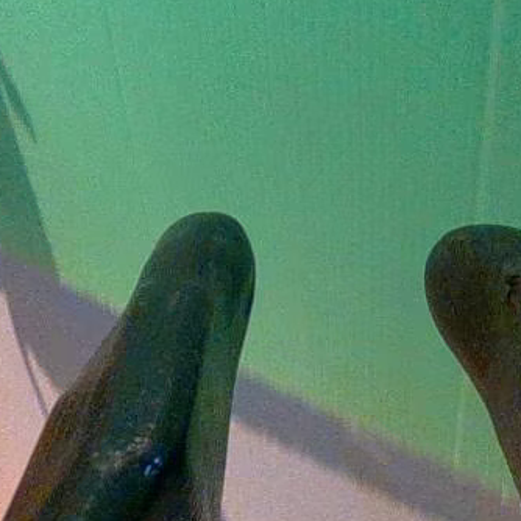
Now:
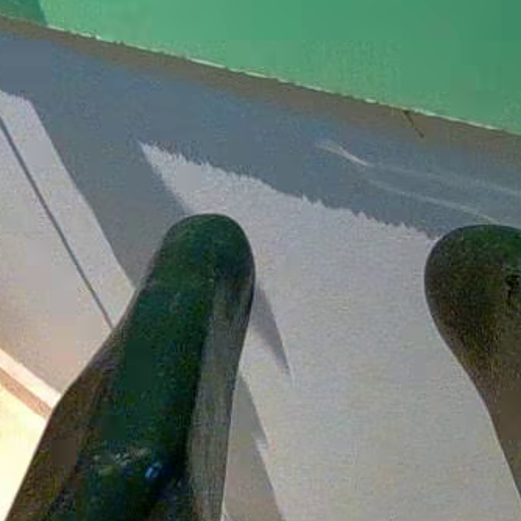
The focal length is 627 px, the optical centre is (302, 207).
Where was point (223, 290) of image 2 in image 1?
on the gripper
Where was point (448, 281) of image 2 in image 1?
on the gripper
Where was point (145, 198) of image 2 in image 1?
hidden
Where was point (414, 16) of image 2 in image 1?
[337, 396]
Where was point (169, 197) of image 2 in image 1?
hidden
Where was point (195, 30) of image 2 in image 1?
hidden
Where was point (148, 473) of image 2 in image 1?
on the gripper
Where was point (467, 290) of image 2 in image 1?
on the gripper
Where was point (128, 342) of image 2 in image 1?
on the gripper
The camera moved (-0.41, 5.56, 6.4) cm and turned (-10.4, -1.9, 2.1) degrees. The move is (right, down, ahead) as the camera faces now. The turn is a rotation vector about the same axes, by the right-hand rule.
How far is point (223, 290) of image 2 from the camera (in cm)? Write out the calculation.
In image 1: it moves with the camera, so can't triangulate
Depth ≈ 8.1 cm
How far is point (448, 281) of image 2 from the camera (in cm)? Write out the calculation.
In image 1: it moves with the camera, so can't triangulate
Depth ≈ 9.8 cm
